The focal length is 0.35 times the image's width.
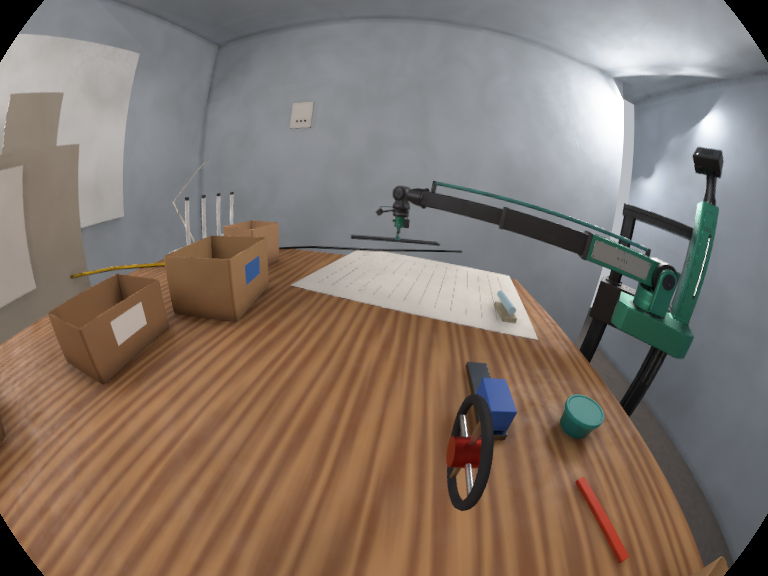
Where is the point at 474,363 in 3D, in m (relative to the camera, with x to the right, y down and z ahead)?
(0.210, 0.175, 0.582)

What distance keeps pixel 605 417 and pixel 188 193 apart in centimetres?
296.3

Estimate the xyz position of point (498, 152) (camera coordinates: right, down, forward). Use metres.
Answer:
(0.837, -0.990, 1.668)

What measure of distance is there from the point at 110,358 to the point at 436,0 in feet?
7.939

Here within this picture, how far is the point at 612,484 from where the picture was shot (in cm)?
25.3

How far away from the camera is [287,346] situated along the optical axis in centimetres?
59.7

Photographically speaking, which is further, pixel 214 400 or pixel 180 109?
pixel 180 109

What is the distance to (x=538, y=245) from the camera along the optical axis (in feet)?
6.117

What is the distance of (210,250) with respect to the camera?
32.88 inches

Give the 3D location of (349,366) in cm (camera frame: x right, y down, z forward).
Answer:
(-7.5, 17.0, 56.1)

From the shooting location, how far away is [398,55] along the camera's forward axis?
1480mm

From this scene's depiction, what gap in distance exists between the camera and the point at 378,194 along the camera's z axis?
6.236ft

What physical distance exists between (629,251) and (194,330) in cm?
133.2

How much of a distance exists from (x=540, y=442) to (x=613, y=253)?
0.671 meters

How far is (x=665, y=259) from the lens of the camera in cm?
129.0

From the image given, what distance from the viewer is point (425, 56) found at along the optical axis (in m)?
1.460

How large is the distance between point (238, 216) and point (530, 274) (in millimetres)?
2541

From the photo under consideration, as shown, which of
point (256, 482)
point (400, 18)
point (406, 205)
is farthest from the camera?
point (400, 18)

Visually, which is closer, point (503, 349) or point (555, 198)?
point (503, 349)

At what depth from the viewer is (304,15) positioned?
126.9 centimetres

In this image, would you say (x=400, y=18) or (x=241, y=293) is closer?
(x=241, y=293)

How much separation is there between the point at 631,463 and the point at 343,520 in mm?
536

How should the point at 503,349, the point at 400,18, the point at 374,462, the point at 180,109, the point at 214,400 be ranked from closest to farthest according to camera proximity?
the point at 374,462 → the point at 214,400 → the point at 503,349 → the point at 400,18 → the point at 180,109
